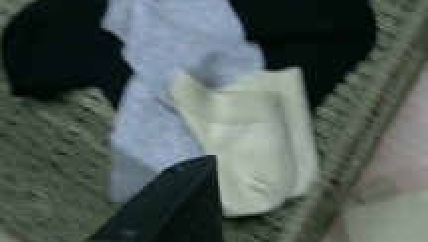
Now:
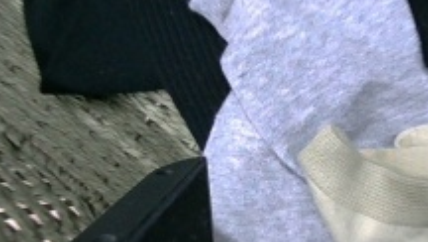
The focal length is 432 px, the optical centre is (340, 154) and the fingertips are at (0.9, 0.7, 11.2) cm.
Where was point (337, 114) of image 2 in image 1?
[194, 71]
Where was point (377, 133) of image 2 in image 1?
[221, 81]
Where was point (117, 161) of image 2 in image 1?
[66, 138]
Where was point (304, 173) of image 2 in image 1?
[175, 103]
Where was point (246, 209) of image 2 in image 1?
[146, 137]
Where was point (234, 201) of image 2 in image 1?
[138, 133]
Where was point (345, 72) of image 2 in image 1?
[197, 49]
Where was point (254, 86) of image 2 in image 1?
[143, 61]
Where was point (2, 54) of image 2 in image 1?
out of view
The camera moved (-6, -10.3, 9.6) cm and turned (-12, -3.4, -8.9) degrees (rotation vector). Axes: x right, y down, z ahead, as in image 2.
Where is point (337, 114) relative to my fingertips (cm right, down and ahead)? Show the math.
Match in image 1: (194, 71)
Lens distortion: small
Without the rotation = (194, 71) rotated by (12, 3.4, 8.9) degrees = (235, -47)
Shift in y = -47 - 114 = -161 px
Pixels from centre = -47 - 154 = -201 px
Depth = (focal length * move down - pixels from centre * move ahead) / shift = (432 * (-10.3) - (-201) * 9.6) / (-161) = (-4449.6 - (-1929.6)) / (-161) = -2520 / (-161) = 15.7 cm
Right of the camera = (x - centre x) * depth / focal length = (337 - 340) * 15.7 / 432 = -0.1 cm
Down from the camera = (y - centre y) * depth / focal length = (114 - 154) * 15.7 / 432 = -1.5 cm
Offset = (right, down, depth) - fingertips = (-0.1, -1.5, 15.7) - (0.9, 0.7, 11.2) = (-1.0, -2.2, 4.5) cm
Between the fingers? no
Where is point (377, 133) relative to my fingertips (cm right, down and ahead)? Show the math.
Match in image 1: (221, 81)
Lens distortion: small
Without the rotation = (221, 81) rotated by (12, 3.4, 8.9) degrees = (262, -32)
Shift in y = -32 - 133 = -165 px
Pixels from centre = -32 - 154 = -186 px
Depth = (focal length * move down - pixels from centre * move ahead) / shift = (432 * (-10.3) - (-186) * 9.6) / (-165) = (-4449.6 - (-1785.6)) / (-165) = -2664 / (-165) = 16.1 cm
Right of the camera = (x - centre x) * depth / focal length = (377 - 340) * 16.1 / 432 = 1.4 cm
Down from the camera = (y - centre y) * depth / focal length = (133 - 154) * 16.1 / 432 = -0.8 cm
Offset = (right, down, depth) - fingertips = (1.4, -0.8, 16.1) - (0.9, 0.7, 11.2) = (0.5, -1.5, 4.9) cm
Between the fingers? no
